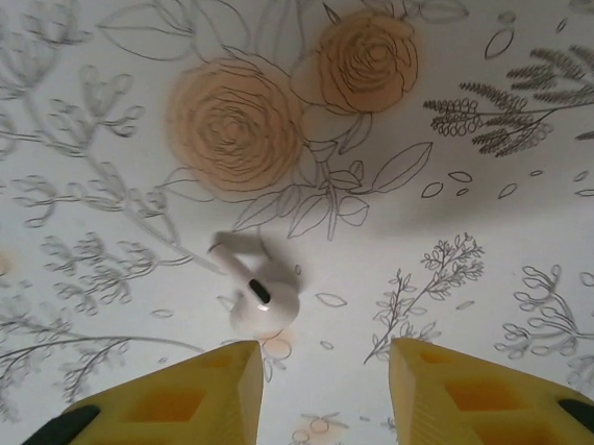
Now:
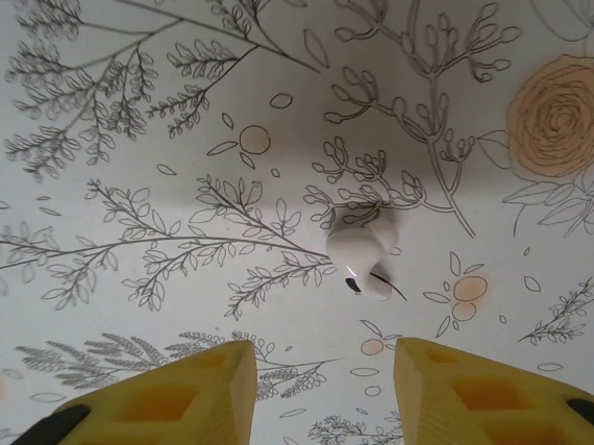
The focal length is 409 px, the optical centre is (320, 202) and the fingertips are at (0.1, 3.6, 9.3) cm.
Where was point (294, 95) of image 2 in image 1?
out of view
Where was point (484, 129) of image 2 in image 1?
[162, 175]
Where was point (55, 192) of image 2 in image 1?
out of view
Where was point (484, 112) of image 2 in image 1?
[150, 160]
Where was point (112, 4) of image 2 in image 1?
out of view
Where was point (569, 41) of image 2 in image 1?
[180, 58]
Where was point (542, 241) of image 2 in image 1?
[306, 253]
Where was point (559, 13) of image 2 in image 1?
[150, 40]
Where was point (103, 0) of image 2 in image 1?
out of view
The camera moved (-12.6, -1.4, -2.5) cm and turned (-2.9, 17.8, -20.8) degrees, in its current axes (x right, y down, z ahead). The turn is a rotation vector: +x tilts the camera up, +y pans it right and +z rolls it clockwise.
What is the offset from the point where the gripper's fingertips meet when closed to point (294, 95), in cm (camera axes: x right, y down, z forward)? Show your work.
In image 1: out of view, so can't triangulate
Estimated depth ≈ 11.7 cm
Right of the camera = (x - centre x) * depth / focal length = (294 - 320) * 11.7 / 409 = -0.7 cm
Down from the camera = (y - centre y) * depth / focal length = (95 - 202) * 11.7 / 409 = -3.1 cm
From the fingertips = (right, down, depth) - fingertips = (-0.7, -3.1, 11.7) - (0.1, 3.6, 9.3) = (-0.8, -6.7, 2.4) cm
Would closing now pinch that exact spot? no
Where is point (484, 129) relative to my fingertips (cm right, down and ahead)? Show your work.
In image 1: (162, 175)
Lens distortion: small
With the camera's turn undone = (162, 175) rotated by (2.9, -17.8, 20.8) degrees = (21, 56)
Shift in x = 21 - 484 = -463 px
Pixels from centre = 21 - 320 = -299 px
Depth = (focal length * move right - pixels from centre * move ahead) / shift = (409 * (-12.6) - (-299) * (-2.5)) / (-463) = (-5153.4 - 747.5) / (-463) = -5900.9 / (-463) = 12.7 cm
Right of the camera = (x - centre x) * depth / focal length = (484 - 320) * 12.7 / 409 = 5.1 cm
Down from the camera = (y - centre y) * depth / focal length = (129 - 202) * 12.7 / 409 = -2.3 cm
From the fingertips = (right, down, depth) - fingertips = (5.1, -2.3, 12.7) - (0.1, 3.6, 9.3) = (5.0, -5.9, 3.4) cm
Would closing now pinch that exact spot? no
